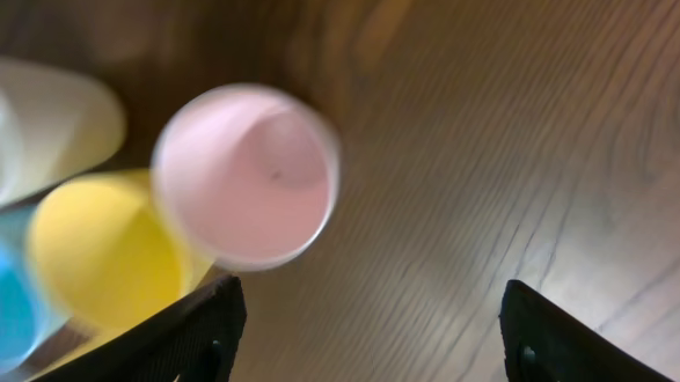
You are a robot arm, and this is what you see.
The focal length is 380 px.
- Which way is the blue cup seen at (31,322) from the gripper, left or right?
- left
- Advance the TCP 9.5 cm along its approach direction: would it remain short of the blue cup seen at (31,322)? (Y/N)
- N
